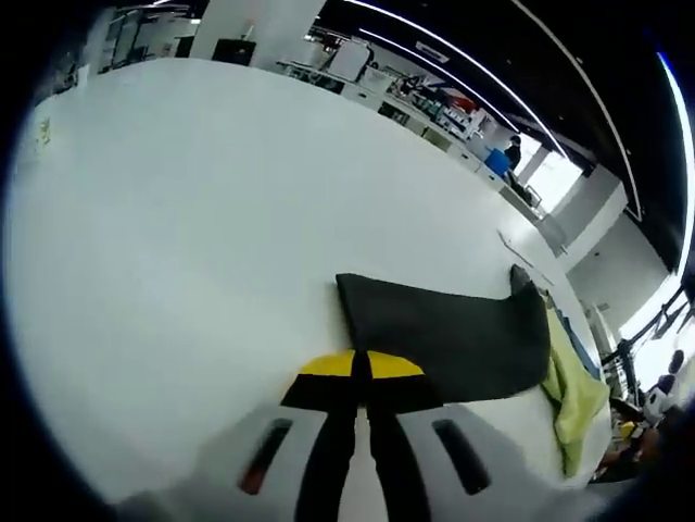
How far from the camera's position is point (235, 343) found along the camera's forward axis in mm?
101

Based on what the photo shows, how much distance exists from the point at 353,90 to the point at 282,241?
1.99 metres

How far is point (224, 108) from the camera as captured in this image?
28.4 cm

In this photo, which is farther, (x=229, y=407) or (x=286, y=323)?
(x=286, y=323)

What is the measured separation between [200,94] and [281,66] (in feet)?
6.17

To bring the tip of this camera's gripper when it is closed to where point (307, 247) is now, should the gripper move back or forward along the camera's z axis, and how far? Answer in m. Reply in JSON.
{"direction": "forward", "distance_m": 0.044}

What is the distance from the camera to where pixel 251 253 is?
0.14m

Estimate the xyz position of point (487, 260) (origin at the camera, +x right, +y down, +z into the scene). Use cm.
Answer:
(19.8, 0.7, 31.3)

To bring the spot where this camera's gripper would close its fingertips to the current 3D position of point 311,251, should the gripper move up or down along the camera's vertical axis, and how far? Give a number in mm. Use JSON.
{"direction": "up", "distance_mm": 53}

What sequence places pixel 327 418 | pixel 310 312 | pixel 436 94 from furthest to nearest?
pixel 436 94
pixel 310 312
pixel 327 418

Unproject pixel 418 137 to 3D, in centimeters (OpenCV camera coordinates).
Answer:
(24.4, -47.7, 81.7)

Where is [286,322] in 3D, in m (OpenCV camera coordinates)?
(-0.041, 0.038, 0.123)

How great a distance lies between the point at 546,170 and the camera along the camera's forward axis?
3.90 metres

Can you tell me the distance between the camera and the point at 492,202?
0.66 m

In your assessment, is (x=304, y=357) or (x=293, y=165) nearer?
(x=304, y=357)

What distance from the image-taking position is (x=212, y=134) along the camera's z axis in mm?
215

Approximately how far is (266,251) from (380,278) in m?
0.09

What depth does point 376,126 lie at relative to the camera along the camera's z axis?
0.59 metres

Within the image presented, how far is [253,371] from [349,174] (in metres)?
0.25

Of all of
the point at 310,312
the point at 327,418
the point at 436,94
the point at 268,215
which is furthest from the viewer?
the point at 436,94

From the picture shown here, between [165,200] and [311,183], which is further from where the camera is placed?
[311,183]

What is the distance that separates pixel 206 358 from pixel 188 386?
1.9cm

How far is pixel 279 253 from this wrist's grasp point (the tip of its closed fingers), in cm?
7.9

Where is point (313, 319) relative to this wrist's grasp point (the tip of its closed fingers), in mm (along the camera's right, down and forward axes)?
(-24, -12, 8)

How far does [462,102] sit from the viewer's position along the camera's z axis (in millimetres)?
4519

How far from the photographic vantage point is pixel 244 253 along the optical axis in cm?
13.9

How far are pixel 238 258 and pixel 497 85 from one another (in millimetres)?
5916
